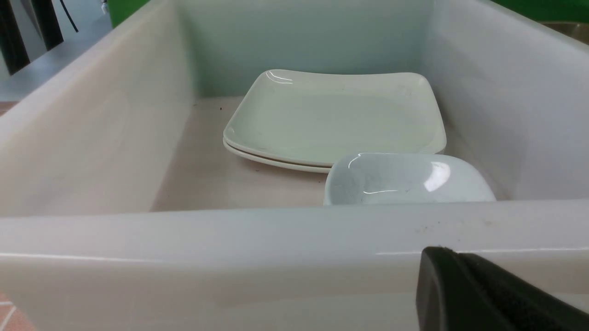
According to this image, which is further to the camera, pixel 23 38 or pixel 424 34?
pixel 23 38

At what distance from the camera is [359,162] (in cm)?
37.2

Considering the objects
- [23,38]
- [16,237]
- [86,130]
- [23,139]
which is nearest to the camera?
[16,237]

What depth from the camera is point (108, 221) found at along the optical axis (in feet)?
0.516

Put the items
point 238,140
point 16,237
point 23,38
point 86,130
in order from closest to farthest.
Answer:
point 16,237, point 86,130, point 238,140, point 23,38

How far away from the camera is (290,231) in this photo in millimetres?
153

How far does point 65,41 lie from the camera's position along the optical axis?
36.98 inches

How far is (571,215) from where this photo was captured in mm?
164

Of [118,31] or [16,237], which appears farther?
[118,31]

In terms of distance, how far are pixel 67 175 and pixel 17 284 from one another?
12.8 cm

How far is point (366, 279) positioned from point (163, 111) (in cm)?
36.4

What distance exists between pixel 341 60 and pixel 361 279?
492 mm

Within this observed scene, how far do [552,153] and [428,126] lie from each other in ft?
0.522

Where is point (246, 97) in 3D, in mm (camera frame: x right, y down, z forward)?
(-63, -94, 532)

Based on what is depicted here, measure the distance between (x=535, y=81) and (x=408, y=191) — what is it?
0.142 metres

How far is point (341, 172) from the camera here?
0.361 metres

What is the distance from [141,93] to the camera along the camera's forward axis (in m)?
0.398

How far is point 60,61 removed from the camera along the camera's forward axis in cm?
82.0

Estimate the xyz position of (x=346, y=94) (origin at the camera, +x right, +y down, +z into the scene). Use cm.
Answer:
(6.9, -10.5, 56.9)

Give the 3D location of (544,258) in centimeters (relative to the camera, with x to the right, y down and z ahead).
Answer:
(8.9, 3.1, 15.0)

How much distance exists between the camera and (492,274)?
3.88 inches

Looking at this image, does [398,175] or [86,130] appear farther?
[398,175]

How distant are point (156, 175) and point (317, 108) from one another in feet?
0.738
